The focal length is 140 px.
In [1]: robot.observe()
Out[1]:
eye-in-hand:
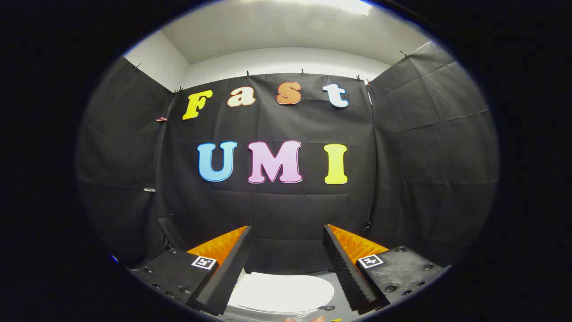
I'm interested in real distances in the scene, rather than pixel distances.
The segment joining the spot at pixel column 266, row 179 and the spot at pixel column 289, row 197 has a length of 0.200 m.
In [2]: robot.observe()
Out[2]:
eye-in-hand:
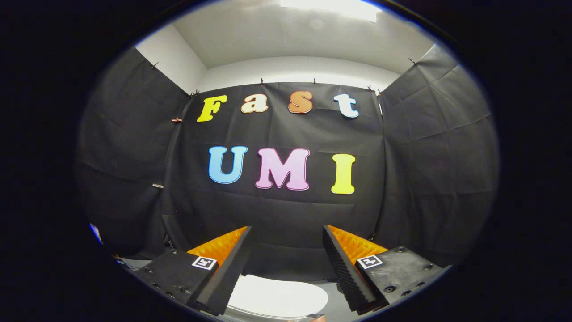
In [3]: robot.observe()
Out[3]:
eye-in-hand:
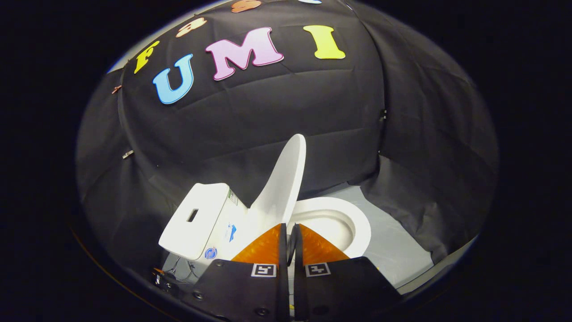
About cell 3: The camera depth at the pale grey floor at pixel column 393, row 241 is 0.685 m.
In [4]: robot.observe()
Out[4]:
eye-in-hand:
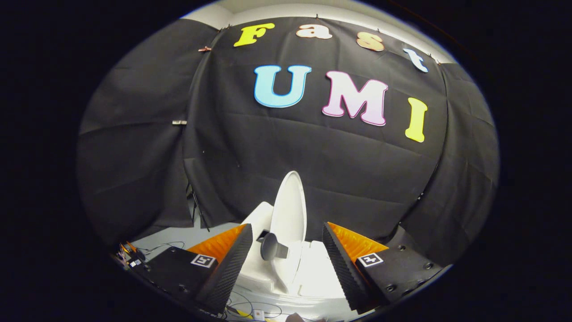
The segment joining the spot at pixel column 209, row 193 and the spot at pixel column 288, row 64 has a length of 1.235 m.
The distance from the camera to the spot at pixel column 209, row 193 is 1.048 m.
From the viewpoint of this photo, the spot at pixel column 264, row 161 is 0.885 m away.
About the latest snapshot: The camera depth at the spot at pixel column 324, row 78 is 0.646 m.
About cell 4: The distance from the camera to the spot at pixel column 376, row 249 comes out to 0.075 m.
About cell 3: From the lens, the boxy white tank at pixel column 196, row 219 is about 0.376 m away.
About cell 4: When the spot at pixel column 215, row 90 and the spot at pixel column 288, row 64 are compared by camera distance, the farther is the spot at pixel column 215, row 90.
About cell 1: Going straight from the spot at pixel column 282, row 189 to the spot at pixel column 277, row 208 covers 0.151 m.
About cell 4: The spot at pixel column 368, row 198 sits 0.831 m from the camera.
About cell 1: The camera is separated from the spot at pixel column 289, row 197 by 0.917 m.
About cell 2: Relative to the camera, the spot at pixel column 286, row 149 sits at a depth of 0.975 m.
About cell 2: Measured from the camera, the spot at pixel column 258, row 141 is 1.011 m away.
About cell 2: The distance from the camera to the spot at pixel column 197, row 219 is 0.918 m.
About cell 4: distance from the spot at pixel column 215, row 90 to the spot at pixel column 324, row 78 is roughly 0.708 m
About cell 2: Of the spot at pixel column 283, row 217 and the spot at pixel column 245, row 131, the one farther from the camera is the spot at pixel column 245, row 131.
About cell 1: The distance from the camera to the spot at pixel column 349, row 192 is 0.922 m.
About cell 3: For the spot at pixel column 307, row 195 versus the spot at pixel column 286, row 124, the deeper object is the spot at pixel column 307, row 195.
